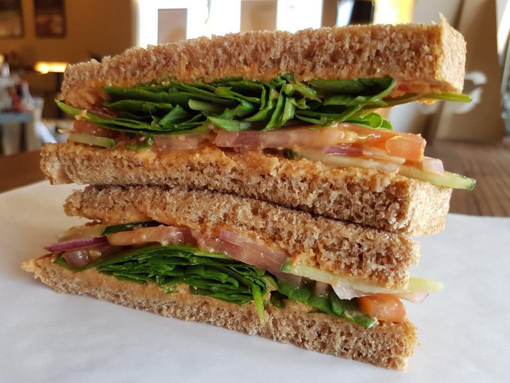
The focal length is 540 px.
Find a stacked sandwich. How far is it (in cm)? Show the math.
Position in the image: (258, 182)
Edges: (54, 182), (469, 179)
Apparent size = √((469 − 54)² + (182 − 179)²) = 415 px
True size ≈ 12.2 cm
Depth = focal length × true size / apparent size = 540 × 12.2 / 415 = 15.9 cm
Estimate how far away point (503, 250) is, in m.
0.223
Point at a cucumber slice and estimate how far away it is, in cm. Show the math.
Position in the image: (390, 167)
Edges: (294, 150), (474, 183)
Apparent size = √((474 − 294)² + (183 − 150)²) = 183 px
True size ≈ 5.2 cm
Depth = focal length × true size / apparent size = 540 × 5.2 / 183 = 15.3 cm
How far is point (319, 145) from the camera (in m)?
0.152
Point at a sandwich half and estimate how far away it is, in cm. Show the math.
Position in the image: (271, 121)
Edges: (60, 106), (466, 100)
Apparent size = √((466 − 60)² + (106 − 100)²) = 406 px
True size ≈ 11.6 cm
Depth = focal length × true size / apparent size = 540 × 11.6 / 406 = 15.4 cm
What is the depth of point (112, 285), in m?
0.176
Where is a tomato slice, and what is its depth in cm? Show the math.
Position in the image: (153, 236)
Edges: (107, 237), (191, 235)
Apparent size = √((191 − 107)² + (237 − 235)²) = 84 px
True size ≈ 2.6 cm
Depth = focal length × true size / apparent size = 540 × 2.6 / 84 = 16.7 cm
